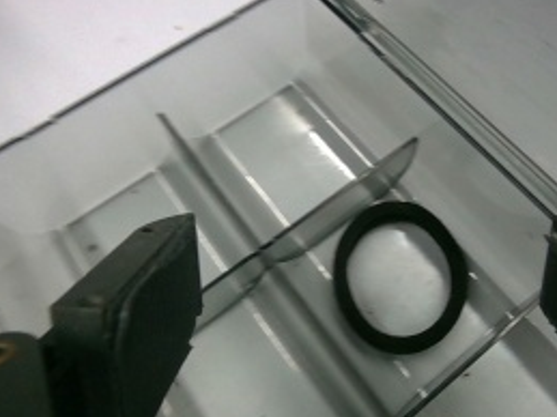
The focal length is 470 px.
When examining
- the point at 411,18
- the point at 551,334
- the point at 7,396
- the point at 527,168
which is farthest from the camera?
the point at 411,18

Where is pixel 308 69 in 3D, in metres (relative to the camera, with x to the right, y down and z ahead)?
(0.013, -0.056, 0.188)

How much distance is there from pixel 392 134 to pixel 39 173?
0.387 feet

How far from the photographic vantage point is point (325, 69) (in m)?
0.181

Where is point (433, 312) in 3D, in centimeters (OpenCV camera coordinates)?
(5.0, 3.3, 14.5)

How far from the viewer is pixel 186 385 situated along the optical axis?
0.147m

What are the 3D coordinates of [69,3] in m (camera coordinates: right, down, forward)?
(-0.093, -0.092, 0.222)

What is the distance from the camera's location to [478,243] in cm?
15.1

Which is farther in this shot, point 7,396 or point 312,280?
point 312,280

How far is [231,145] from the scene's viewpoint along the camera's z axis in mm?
181

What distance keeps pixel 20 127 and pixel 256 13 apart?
110mm

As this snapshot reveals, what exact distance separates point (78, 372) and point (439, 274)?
11.6 centimetres

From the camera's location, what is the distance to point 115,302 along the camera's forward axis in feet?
0.216

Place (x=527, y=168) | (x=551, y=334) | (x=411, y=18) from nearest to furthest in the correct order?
1. (x=551, y=334)
2. (x=527, y=168)
3. (x=411, y=18)

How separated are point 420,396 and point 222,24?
0.128 metres

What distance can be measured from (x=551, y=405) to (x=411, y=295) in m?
0.052

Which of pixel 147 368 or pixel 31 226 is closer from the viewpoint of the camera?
pixel 147 368

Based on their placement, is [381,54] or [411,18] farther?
[411,18]

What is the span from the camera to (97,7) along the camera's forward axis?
0.220 meters

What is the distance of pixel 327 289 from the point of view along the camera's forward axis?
0.153 meters

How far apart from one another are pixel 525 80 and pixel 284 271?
121 mm

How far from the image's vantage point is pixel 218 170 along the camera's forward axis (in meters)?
0.177

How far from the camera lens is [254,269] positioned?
0.144 metres
